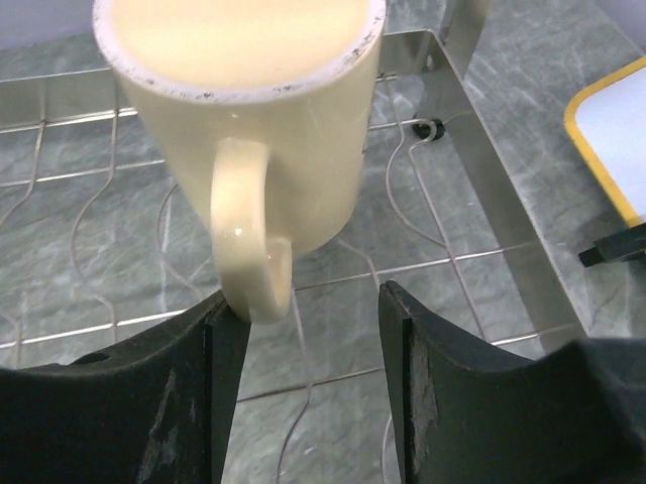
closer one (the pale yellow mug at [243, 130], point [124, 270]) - the pale yellow mug at [243, 130]
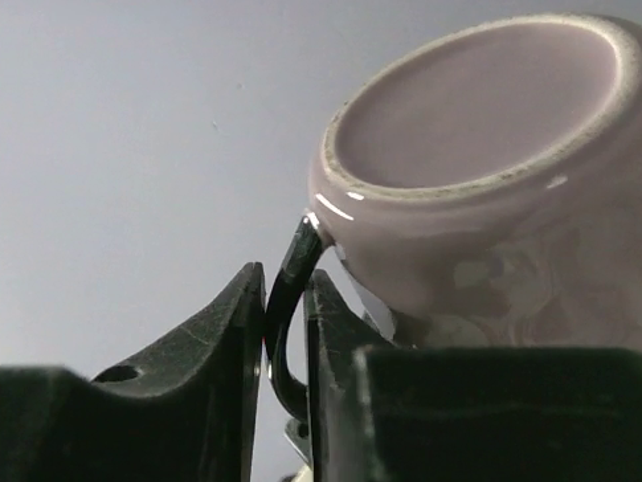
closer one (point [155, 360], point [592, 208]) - point [155, 360]
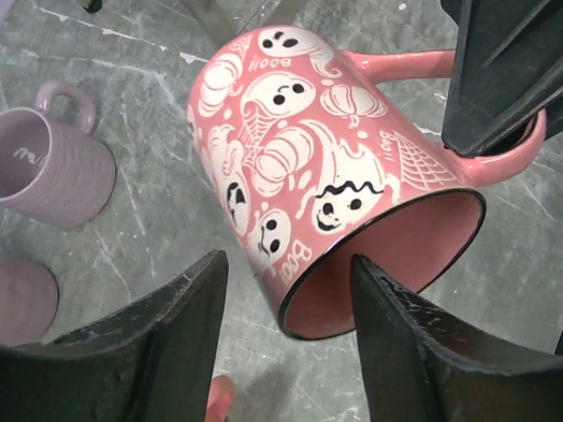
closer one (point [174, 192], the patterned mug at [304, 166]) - the patterned mug at [304, 166]
